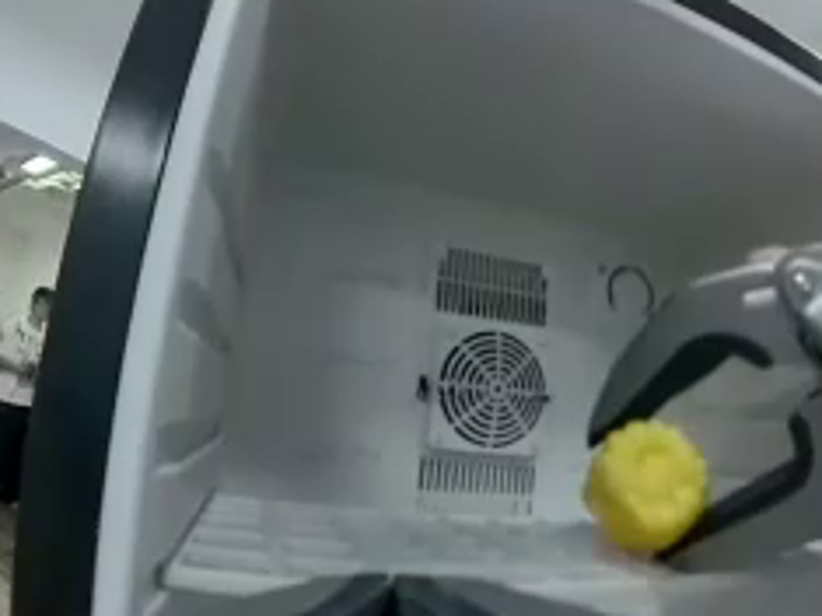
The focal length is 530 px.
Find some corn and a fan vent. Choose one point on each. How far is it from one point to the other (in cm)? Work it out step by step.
Corn: pixel (645, 481), depth ≈ 18.6 cm
Fan vent: pixel (487, 390), depth ≈ 36.6 cm
Difference across the image ≈ 2.9 cm
Depth difference = 36.6 − 18.6 = 18.0 cm
Distance = √(difference across the image² + depth difference²) = √(2.9² + 18.0²) = 18.2 cm
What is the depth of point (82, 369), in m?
0.122
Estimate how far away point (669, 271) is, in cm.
41.8
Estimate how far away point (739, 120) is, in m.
0.243
